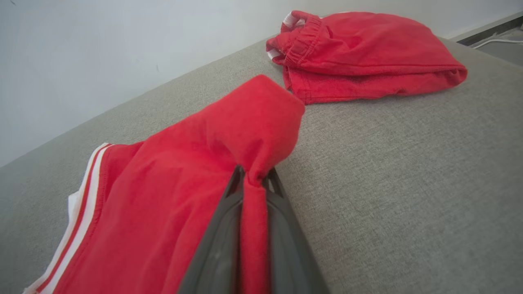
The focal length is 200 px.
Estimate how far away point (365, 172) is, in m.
0.14
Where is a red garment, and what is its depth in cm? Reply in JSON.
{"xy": [353, 55], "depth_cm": 17.0}
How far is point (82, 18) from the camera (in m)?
0.41
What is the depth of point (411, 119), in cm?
15.8
